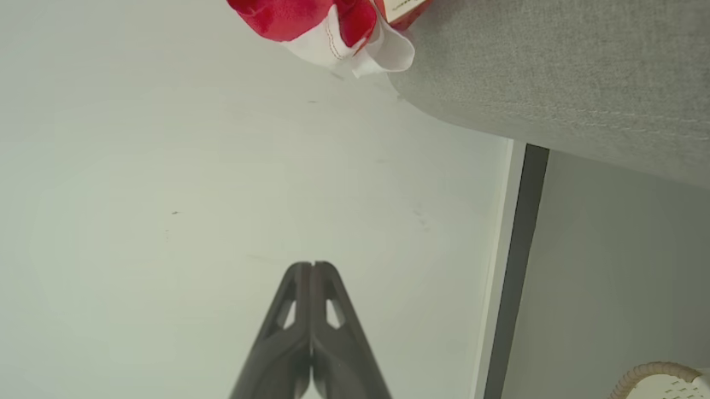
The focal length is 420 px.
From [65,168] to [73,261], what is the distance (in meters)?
0.147

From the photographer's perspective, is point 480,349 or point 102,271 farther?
point 480,349

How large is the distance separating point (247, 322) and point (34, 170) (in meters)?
0.393

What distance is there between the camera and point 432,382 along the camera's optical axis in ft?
2.665

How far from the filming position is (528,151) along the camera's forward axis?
685 millimetres

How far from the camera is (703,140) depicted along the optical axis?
16.0 cm

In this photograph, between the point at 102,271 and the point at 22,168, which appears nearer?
the point at 22,168

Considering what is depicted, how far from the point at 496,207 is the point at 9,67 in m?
0.730

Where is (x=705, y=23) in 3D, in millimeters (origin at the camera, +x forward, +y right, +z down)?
(136, 105, -53)

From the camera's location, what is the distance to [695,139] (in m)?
0.163

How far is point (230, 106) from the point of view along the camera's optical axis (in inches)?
23.50

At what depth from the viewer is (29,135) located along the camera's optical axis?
1.816ft

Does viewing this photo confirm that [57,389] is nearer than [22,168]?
No

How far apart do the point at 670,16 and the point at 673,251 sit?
1.538 feet

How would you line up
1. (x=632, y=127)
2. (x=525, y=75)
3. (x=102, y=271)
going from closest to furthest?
1. (x=632, y=127)
2. (x=525, y=75)
3. (x=102, y=271)

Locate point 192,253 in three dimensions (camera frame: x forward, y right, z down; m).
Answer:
(0.646, -0.260, 0.085)

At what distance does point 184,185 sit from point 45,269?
0.862 ft

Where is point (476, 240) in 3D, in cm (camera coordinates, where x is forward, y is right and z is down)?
(72.9, 20.8, 7.2)

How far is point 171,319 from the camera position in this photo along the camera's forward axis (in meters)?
0.671

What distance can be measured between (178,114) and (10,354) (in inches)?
20.13

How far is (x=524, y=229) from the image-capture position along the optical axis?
0.734 m

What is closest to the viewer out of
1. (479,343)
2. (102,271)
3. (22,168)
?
(22,168)

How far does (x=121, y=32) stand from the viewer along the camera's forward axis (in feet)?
1.789
